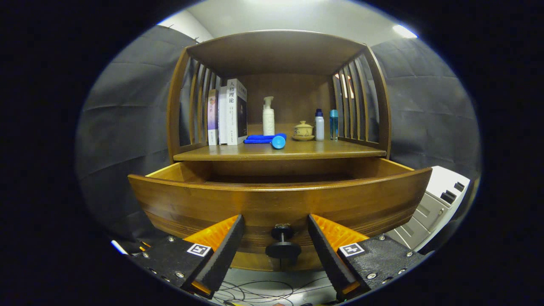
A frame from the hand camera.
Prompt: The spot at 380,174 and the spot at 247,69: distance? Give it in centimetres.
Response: 66.1

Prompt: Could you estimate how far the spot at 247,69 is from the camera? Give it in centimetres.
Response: 48.3

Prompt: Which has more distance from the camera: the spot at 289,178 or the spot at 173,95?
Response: spot at 289,178

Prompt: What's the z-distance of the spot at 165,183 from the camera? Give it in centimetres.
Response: 13.9

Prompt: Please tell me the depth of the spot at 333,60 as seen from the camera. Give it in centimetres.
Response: 37.2

